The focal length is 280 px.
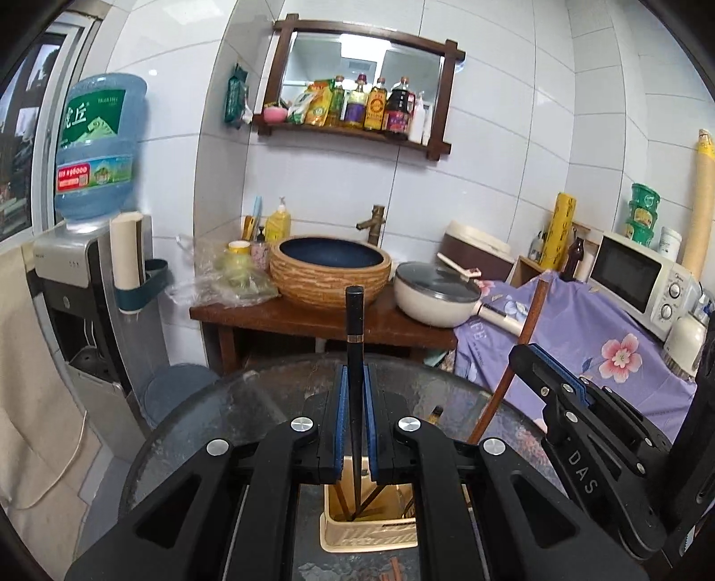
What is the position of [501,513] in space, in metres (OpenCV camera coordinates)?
(0.033, 0.049, 0.042)

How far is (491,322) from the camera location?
766 millimetres

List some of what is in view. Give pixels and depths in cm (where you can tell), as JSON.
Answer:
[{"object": "purple floral cloth", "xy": [603, 352]}, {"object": "cream utensil holder", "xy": [370, 534], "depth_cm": 18.9}, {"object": "microwave", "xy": [639, 277]}, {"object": "wooden counter", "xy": [312, 320], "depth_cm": 74.3}, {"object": "cream pot", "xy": [435, 294], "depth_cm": 73.4}, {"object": "water dispenser", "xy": [85, 277]}]

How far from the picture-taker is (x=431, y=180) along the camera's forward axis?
101.1 centimetres

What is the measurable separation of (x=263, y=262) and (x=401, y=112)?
70.8 cm

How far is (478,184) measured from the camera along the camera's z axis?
3.349 feet

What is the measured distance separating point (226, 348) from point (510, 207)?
1283 mm

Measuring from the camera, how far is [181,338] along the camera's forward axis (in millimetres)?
798

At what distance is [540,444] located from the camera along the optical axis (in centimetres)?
41.9

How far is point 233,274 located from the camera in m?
0.737

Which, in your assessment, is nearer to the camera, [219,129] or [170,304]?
[219,129]

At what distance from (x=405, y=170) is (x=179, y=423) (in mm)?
1080

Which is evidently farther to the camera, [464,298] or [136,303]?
[464,298]

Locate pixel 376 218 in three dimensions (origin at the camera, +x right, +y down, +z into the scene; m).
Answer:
(0.071, -0.303, 0.978)

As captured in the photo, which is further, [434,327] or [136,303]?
[434,327]

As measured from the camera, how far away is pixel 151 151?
52.7 cm

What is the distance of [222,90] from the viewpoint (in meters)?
0.548

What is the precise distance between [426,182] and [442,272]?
0.402 meters
